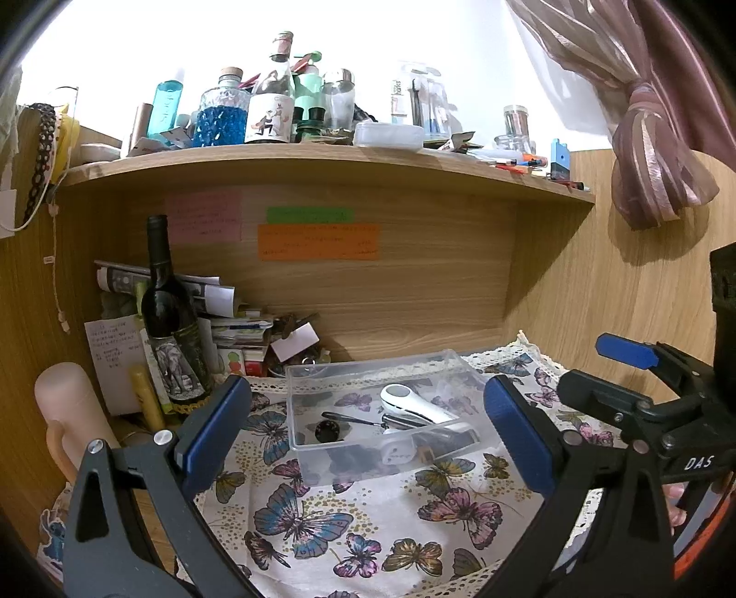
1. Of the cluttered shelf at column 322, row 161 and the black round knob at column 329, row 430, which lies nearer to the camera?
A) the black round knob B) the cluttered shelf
B)
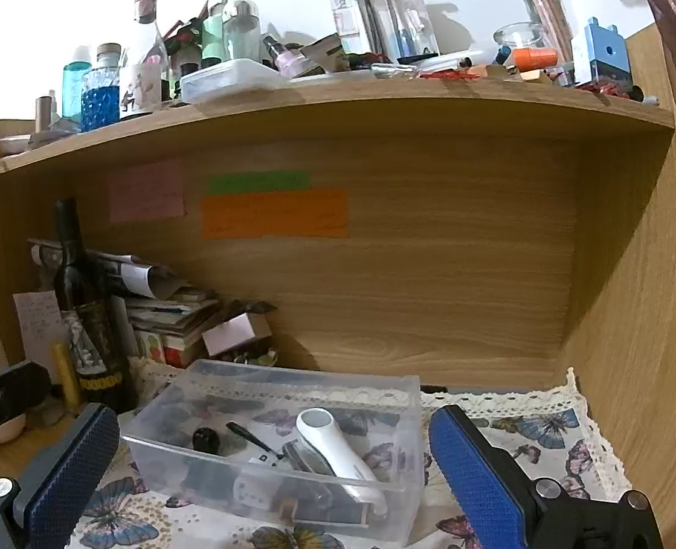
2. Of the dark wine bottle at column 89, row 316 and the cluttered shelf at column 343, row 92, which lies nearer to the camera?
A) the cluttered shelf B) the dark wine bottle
A)
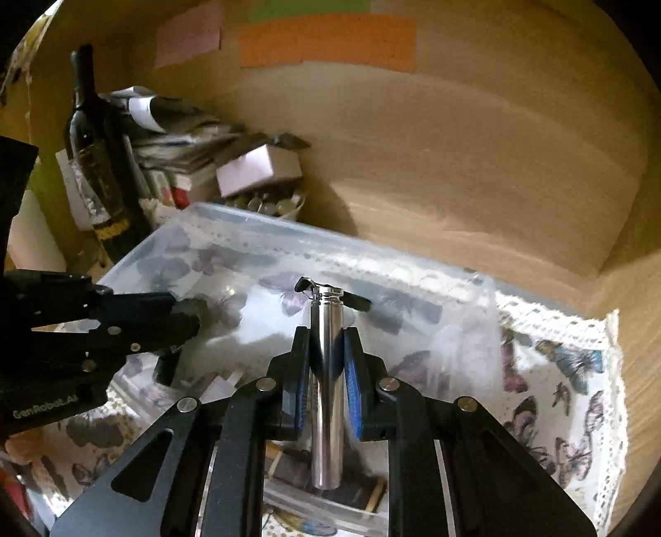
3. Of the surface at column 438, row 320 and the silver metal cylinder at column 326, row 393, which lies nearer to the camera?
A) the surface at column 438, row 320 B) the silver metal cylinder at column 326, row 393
B)
